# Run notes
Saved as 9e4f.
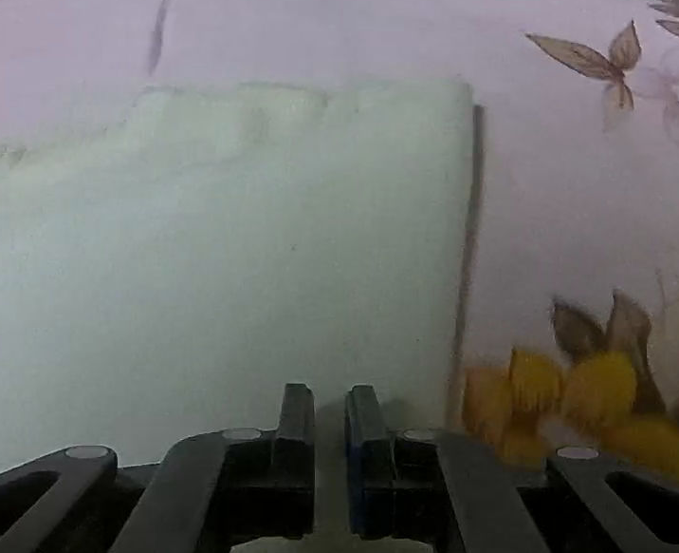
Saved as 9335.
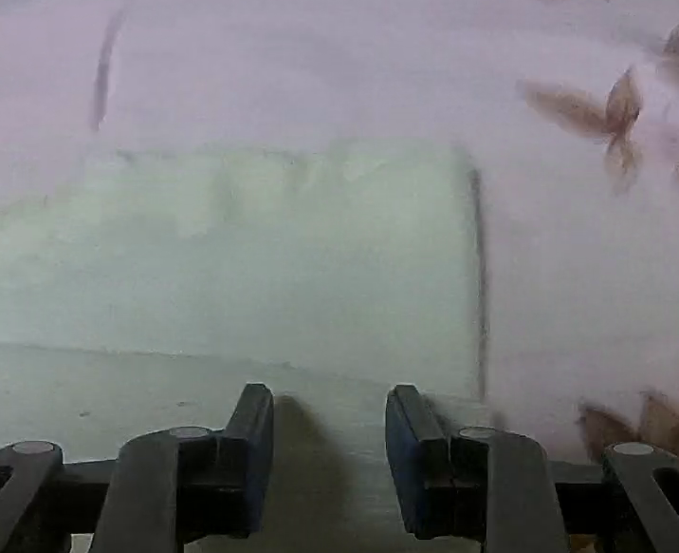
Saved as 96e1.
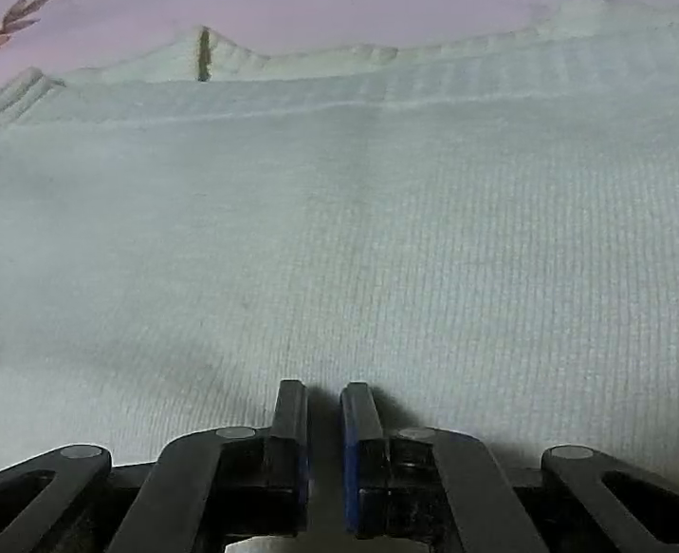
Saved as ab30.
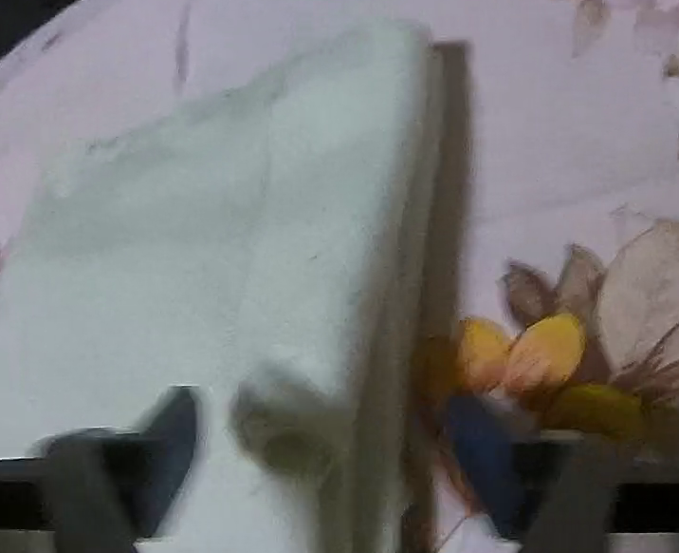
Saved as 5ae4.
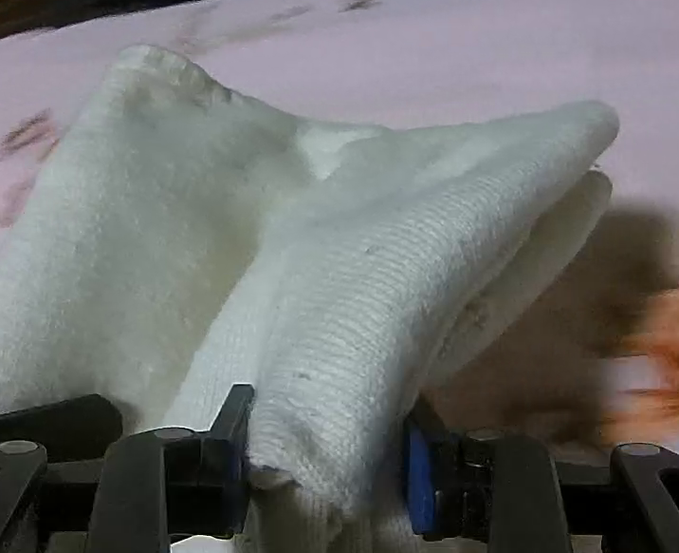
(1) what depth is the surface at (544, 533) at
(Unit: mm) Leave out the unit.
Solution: 75
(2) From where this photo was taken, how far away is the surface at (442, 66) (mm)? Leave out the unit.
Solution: 385
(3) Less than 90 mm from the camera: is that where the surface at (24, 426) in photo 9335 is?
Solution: no
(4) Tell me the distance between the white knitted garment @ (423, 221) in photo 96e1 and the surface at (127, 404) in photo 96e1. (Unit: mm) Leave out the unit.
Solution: 93
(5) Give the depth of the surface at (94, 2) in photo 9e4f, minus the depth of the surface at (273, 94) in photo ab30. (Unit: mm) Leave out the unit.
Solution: 112
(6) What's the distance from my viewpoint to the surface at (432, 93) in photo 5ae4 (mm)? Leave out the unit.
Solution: 372
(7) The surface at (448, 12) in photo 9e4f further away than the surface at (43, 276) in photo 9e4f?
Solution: yes
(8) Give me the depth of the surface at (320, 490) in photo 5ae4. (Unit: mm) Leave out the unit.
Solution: 113
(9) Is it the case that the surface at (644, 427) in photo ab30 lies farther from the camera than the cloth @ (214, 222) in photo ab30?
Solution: no
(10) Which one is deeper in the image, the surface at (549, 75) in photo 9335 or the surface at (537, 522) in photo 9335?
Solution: surface at (549, 75) in photo 9335
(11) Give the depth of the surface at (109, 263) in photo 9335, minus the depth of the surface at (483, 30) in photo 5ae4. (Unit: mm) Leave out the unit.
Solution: -174
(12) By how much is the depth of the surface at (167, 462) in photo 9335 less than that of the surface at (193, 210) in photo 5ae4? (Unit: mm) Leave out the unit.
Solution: 102
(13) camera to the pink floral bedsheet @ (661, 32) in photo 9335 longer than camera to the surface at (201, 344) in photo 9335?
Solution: yes
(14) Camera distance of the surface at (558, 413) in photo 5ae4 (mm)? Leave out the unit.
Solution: 245
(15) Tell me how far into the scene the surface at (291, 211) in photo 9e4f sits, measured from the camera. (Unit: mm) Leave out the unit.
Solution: 236
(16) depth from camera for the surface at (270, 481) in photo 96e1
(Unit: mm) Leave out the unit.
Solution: 98
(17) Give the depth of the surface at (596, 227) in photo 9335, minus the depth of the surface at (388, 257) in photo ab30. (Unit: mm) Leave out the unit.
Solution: 29
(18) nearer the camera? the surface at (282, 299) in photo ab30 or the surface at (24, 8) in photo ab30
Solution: surface at (282, 299) in photo ab30
